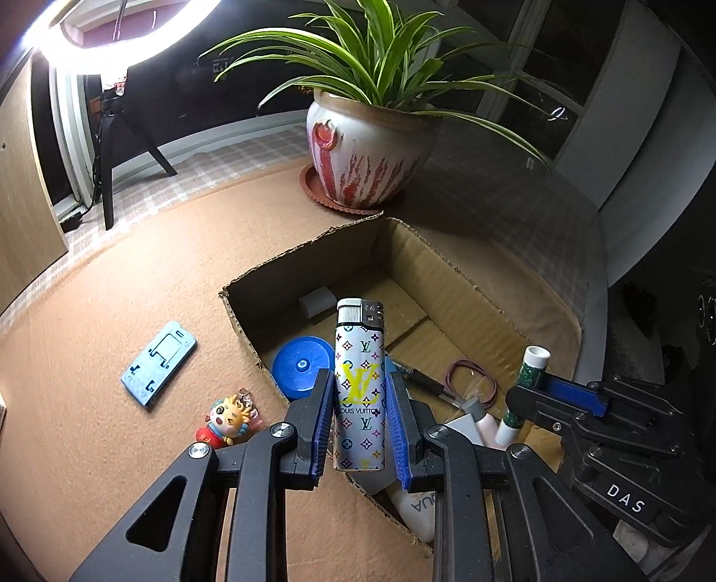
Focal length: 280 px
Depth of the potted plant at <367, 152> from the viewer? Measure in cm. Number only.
25
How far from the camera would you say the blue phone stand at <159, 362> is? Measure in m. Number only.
0.18
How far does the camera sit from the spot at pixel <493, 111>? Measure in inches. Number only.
42
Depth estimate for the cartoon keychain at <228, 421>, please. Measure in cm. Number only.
16
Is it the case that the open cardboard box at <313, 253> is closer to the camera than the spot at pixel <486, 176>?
yes
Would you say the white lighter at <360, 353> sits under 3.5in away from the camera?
no
